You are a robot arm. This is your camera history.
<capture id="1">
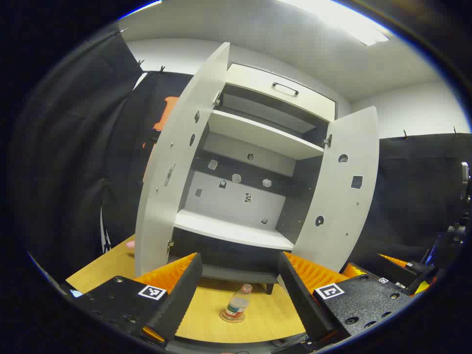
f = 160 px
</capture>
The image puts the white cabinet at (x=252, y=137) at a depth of 70.8 cm.
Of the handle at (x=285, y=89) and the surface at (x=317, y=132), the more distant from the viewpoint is the surface at (x=317, y=132).
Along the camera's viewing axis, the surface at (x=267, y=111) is 67.0 cm out.
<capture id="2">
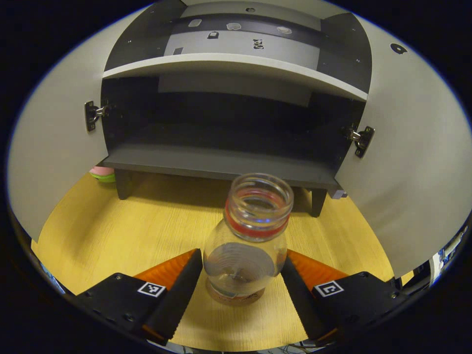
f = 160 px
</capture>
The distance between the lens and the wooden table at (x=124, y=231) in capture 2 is 23.6 cm.
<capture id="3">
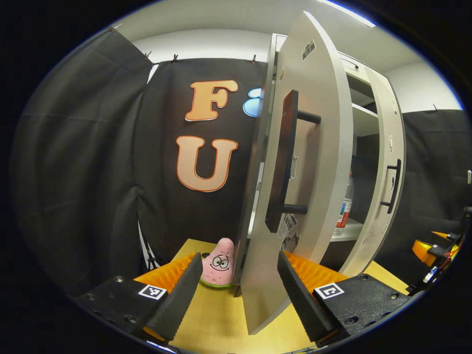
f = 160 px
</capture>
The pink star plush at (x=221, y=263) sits 46.7 cm from the camera.
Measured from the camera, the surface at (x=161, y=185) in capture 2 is 36.0 cm away.
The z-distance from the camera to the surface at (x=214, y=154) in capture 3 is 76.6 cm.
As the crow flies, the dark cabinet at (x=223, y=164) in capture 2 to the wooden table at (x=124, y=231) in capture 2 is 24.7 cm.
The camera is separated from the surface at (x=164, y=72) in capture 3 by 73.6 cm.
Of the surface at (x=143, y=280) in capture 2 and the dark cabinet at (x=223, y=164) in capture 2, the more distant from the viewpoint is the dark cabinet at (x=223, y=164) in capture 2.
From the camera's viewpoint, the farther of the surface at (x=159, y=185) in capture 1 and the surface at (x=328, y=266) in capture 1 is the surface at (x=328, y=266) in capture 1.
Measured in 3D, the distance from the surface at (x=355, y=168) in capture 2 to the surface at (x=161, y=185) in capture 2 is 42.0 cm.
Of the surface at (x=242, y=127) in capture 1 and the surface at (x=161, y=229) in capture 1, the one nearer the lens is the surface at (x=161, y=229) in capture 1.
